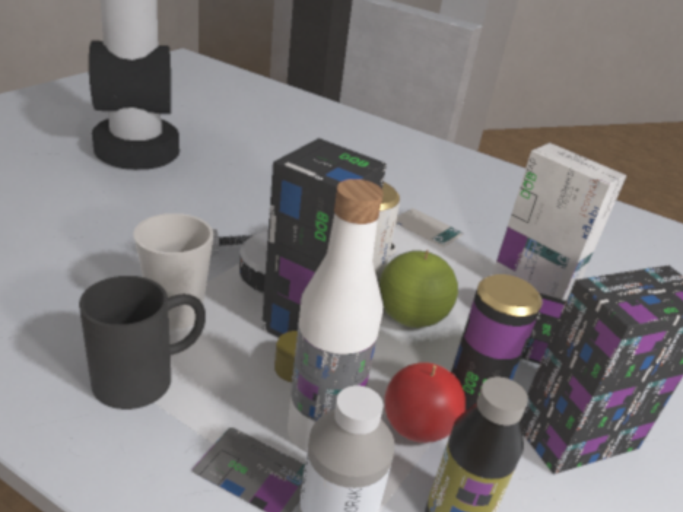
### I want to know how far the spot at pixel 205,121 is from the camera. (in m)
1.050 metres

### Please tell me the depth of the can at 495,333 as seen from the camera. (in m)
0.508 metres

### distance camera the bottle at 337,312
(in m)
0.439 metres

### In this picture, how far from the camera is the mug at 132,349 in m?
0.499 metres

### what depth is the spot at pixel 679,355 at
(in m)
0.493 metres

